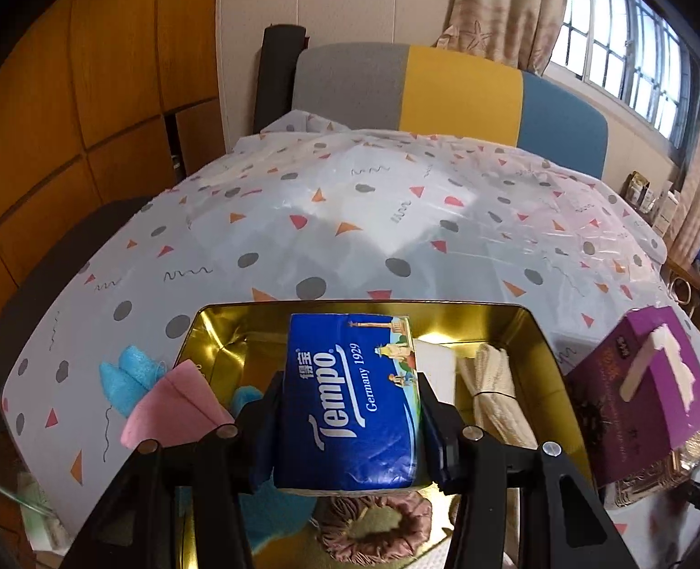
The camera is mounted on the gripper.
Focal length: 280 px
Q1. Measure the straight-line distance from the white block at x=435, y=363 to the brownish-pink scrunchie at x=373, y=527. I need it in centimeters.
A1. 12.7 centimeters

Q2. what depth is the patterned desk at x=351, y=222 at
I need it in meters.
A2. 0.354 meters

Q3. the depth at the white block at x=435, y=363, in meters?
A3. 0.199 meters

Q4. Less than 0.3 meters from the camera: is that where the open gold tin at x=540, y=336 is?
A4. yep

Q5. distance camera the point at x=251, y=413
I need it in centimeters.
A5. 8.0 centimeters

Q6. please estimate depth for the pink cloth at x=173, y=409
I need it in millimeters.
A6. 116 millimeters

